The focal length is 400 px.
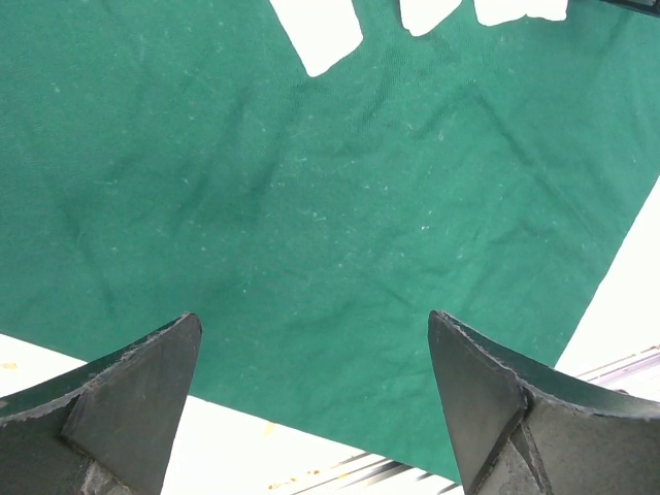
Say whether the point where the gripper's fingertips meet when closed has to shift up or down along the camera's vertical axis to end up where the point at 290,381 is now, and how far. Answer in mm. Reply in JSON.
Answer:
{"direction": "down", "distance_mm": 71}

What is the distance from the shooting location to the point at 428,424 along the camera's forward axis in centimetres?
37.7

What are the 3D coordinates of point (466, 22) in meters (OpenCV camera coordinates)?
(0.097, -0.170, 0.296)

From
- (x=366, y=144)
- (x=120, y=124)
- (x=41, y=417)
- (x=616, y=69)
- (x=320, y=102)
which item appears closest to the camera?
(x=41, y=417)

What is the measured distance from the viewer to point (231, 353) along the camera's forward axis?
0.880ft

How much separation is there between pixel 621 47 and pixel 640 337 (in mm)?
392

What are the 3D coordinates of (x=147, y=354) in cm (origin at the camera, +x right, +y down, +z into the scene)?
(-4.9, 2.7, 10.4)

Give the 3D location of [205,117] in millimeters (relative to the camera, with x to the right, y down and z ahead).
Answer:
(-75, -76, 228)

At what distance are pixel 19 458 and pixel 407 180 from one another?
0.913 ft

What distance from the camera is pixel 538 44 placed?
0.337 metres

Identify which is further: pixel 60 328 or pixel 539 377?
pixel 60 328

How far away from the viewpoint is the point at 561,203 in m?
0.399

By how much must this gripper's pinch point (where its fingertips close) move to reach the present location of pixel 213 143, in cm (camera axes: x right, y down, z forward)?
(-6.3, -8.7, 8.5)

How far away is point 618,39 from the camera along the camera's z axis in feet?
1.260

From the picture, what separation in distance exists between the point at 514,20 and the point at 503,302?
0.247m

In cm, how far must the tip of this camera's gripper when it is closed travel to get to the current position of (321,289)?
14.2

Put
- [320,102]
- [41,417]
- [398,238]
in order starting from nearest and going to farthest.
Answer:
[41,417] → [320,102] → [398,238]

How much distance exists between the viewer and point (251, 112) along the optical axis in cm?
23.9

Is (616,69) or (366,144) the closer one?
(366,144)

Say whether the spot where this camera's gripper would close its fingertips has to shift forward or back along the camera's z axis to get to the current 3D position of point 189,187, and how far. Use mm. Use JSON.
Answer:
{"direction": "forward", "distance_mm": 84}

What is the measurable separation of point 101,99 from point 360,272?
7.66 inches

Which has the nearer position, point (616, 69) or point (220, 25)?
point (220, 25)

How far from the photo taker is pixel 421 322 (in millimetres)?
344

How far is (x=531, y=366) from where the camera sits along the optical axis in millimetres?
93

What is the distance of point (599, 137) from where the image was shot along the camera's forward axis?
40.4 centimetres

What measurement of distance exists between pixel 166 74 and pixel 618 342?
1.980 ft

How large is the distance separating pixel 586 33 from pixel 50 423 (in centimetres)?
46.2
